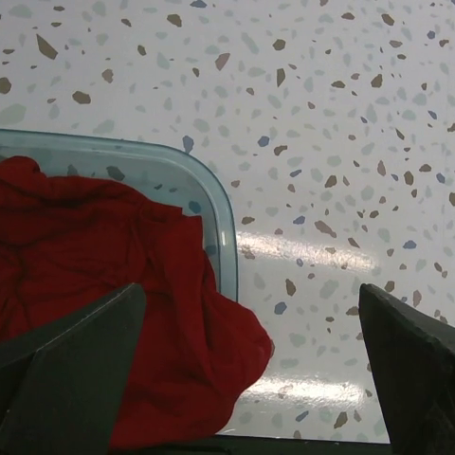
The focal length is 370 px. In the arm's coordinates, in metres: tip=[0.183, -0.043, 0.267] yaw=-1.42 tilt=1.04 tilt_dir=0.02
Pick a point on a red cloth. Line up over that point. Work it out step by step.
Red cloth: at (50, 244)
Spot straight below the gripper: (213, 296)
Gap right in the picture ~ -0.151 m
Gap up in the picture ~ 0.048 m
Picture right, in the arm's axes = (cos(yaw), sin(yaw)) = (cos(-1.42), sin(-1.42)) = (0.150, -0.989)
Picture up, in the arm's axes = (-sin(yaw), cos(yaw)) = (0.989, 0.150)
Move = gap right * picture right + gap up * picture up = -0.151 * (0.150, -0.989) + 0.048 * (0.989, 0.150) = (0.025, 0.157) m
Goal = tip + move = (0.183, -0.043) + (0.025, 0.157) = (0.208, 0.114) m
Distance to move = sqrt(0.025**2 + 0.157**2) = 0.159 m
Lined up already (within 0.02 m)? 0.159 >= 0.02, so no
